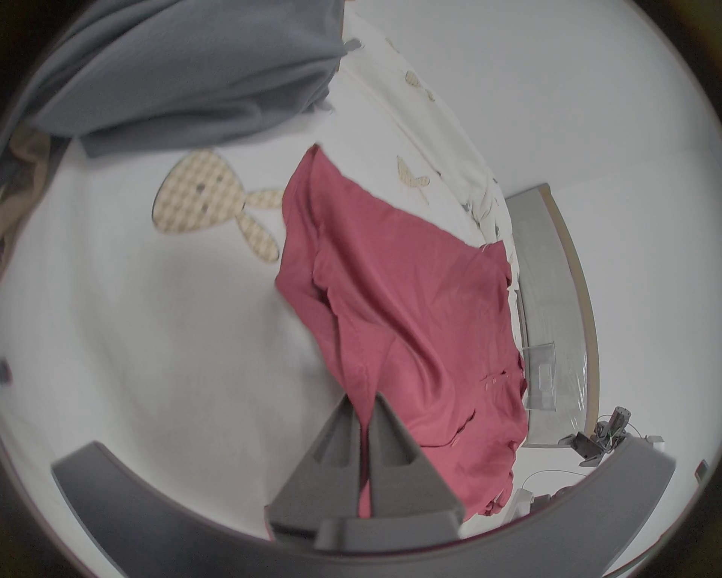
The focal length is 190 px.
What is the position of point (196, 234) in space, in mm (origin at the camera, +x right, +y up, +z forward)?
(-82, 28, 77)

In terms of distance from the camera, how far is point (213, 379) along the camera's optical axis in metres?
0.071

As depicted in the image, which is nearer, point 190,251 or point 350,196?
point 190,251

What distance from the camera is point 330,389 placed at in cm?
11.0

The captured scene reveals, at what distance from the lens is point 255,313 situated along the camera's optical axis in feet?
0.303

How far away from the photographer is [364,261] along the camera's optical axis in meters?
0.120

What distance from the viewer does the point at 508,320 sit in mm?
376

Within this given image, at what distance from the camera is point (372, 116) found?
0.239 meters

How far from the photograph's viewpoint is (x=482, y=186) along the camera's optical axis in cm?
40.9

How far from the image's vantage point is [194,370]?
66 millimetres

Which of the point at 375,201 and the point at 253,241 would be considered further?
the point at 375,201

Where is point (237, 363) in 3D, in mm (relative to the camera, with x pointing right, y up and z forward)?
(-59, -35, 81)

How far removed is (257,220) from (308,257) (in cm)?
3.8

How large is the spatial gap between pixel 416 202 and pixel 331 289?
0.681 feet

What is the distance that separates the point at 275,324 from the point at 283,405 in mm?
44

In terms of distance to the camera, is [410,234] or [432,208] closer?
[410,234]

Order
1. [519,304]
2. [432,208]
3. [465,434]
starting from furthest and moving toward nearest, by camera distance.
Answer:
[519,304]
[432,208]
[465,434]

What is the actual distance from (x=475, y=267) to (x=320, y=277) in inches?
9.70

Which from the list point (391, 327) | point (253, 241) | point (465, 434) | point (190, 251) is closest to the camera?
point (190, 251)

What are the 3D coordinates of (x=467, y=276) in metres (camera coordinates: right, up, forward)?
(0.150, 0.020, 0.256)

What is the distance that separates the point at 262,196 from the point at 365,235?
7.8 centimetres

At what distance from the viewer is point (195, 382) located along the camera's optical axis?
0.065 m

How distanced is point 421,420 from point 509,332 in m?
0.376
